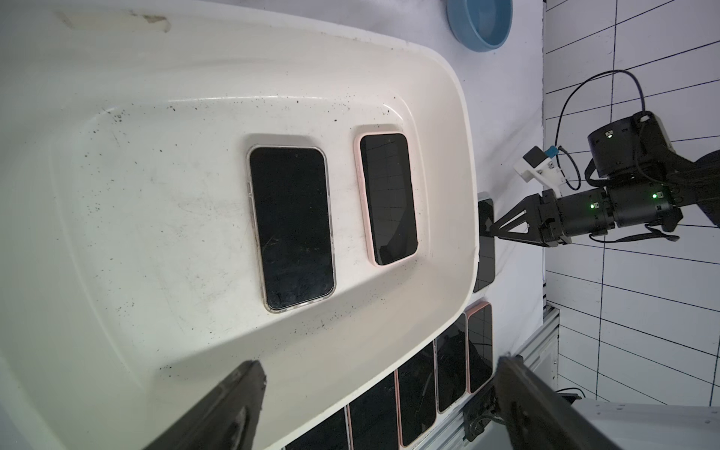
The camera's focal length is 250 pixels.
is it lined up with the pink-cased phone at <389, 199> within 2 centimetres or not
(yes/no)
no
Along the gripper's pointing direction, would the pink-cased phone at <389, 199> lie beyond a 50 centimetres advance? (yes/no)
no
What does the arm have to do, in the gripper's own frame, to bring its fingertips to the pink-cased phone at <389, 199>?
right: 2.4 centimetres, down: 2.6 centimetres and forward: 22.7 centimetres
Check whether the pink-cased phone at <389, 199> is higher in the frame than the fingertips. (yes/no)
yes
